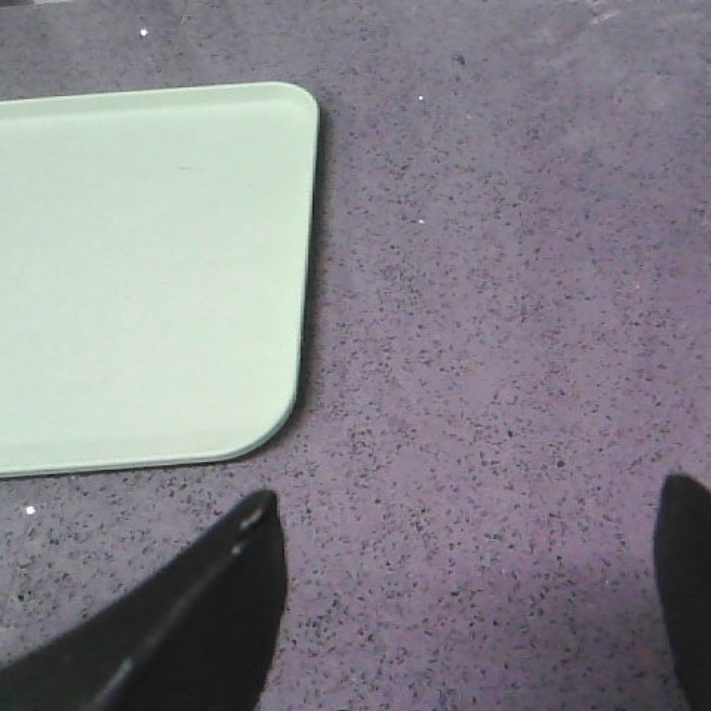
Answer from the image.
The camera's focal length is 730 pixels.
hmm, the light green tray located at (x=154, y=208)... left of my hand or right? Left
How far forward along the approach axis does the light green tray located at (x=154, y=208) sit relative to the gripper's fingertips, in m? About 0.330 m
